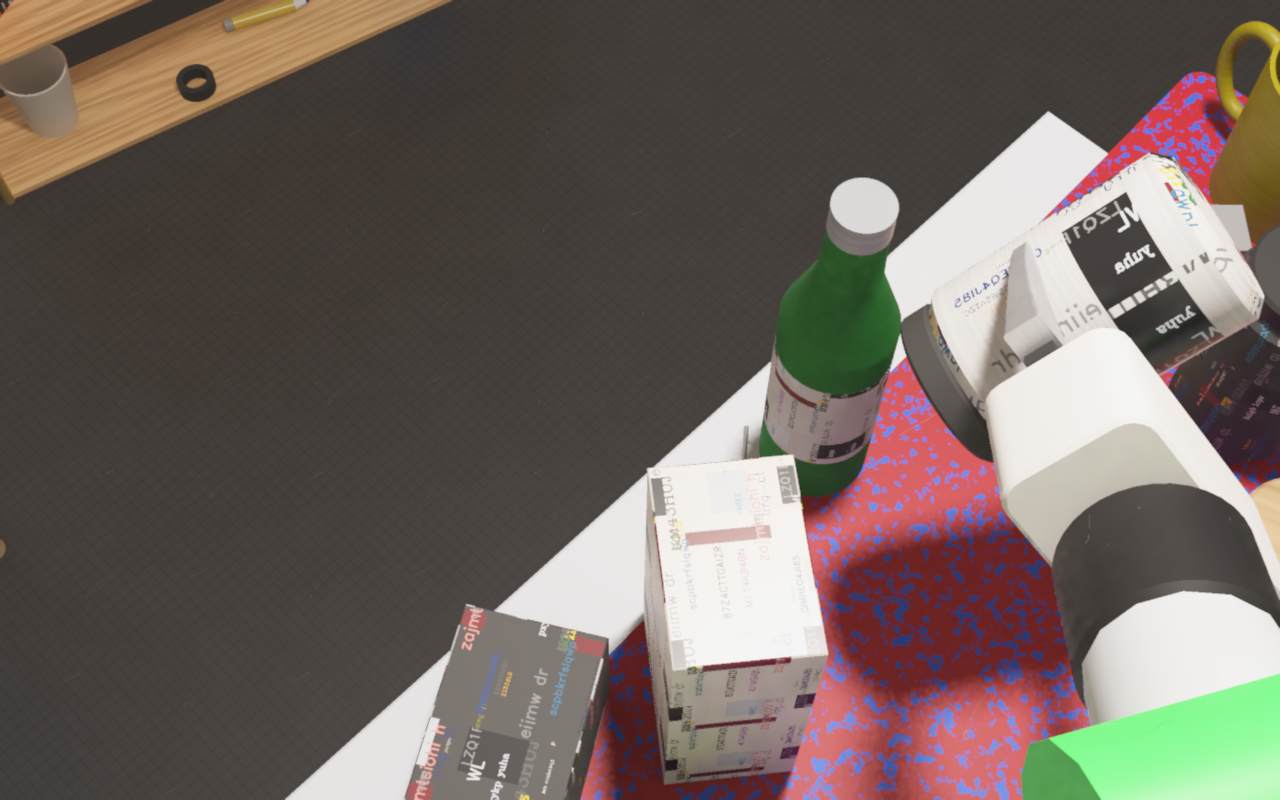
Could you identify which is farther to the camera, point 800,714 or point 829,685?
point 829,685

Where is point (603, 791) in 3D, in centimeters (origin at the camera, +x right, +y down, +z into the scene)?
(-1.8, 19.7, 83.7)

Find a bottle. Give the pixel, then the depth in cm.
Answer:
(835,345), 78.8 cm

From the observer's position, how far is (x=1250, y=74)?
2251 millimetres

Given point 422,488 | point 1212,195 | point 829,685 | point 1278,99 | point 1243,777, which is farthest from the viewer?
point 422,488

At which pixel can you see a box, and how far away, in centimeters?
[730, 617], 70.4 centimeters

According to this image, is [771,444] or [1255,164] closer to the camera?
[771,444]

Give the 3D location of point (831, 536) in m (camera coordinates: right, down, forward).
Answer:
(0.104, 0.074, 0.906)

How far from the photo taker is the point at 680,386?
6.578 feet

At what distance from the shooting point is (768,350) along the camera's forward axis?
2031mm

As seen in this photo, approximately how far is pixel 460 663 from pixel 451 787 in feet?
0.196

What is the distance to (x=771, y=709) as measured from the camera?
75.2cm

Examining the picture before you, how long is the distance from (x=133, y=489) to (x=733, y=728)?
1.322 meters

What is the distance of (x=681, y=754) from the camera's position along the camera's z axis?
79.7 cm

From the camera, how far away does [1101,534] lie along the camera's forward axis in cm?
53.2

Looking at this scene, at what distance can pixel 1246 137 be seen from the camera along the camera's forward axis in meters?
0.963

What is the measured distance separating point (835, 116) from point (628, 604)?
143.3 centimetres

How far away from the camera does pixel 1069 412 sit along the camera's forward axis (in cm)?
55.4

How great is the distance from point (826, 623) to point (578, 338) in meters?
1.184
